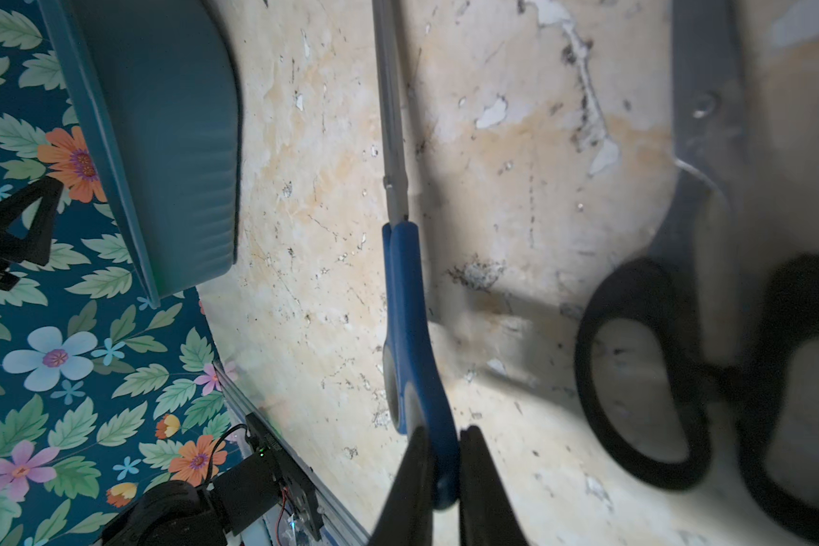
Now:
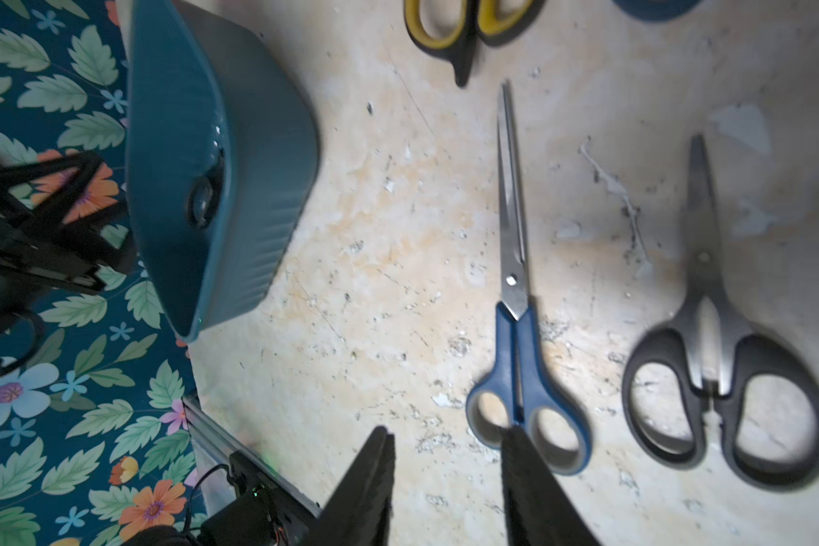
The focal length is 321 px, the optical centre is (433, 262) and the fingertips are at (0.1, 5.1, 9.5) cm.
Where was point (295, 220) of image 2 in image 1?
[235, 169]
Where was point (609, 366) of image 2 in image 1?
[561, 325]
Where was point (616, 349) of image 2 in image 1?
[569, 298]
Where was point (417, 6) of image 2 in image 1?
out of view
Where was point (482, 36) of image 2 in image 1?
out of view
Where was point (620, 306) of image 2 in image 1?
[571, 227]
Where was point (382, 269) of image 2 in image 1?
[312, 214]
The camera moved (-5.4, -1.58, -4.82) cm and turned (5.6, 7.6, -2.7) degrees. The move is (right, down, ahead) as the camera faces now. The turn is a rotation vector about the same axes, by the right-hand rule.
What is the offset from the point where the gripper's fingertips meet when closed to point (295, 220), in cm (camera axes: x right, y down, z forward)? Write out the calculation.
Match in image 1: (235, 169)
Lens distortion: small
Corrected for the turn = (235, 169) rotated by (-5.6, -7.6, 2.7) degrees = (181, 184)
Parallax in x = 181 − 295 = -114 px
Pixels from centre = 181 − 433 = -252 px
Depth = (focal length × move right − pixels from centre × move ahead) ÷ parallax = (321 × (-5.4) − (-252) × (-4.82)) ÷ (-114) = (-1733.4 − 1214.64) ÷ (-114) = -2948.04 ÷ (-114) = 25.9 cm
Right of the camera ≈ -11.1 cm
Down from the camera ≈ -3.1 cm
Offset = (right, down, depth) − fingertips = (-11.1, -3.1, 25.9) − (0.1, 5.1, 9.5) = (-11.2, -8.2, 16.4) cm
Between the fingers? no
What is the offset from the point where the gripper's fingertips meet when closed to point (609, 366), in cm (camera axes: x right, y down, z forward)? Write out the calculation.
Match in image 1: (561, 325)
Lens distortion: small
Corrected for the turn = (561, 325) rotated by (-5.6, -7.6, 2.7) degrees = (513, 360)
Parallax in x = 513 − 609 = -96 px
Pixels from centre = 513 − 433 = 80 px
Depth = (focal length × move right − pixels from centre × move ahead) ÷ parallax = (321 × (-5.4) − 80 × (-4.82)) ÷ (-96) = (-1733.4 − (-385.6)) ÷ (-96) = -1347.8 ÷ (-96) = 14.0 cm
Right of the camera ≈ 7.7 cm
Down from the camera ≈ 4.3 cm
Offset = (right, down, depth) − fingertips = (7.7, 4.3, 14.0) − (0.1, 5.1, 9.5) = (7.6, -0.8, 4.5) cm
Between the fingers? no
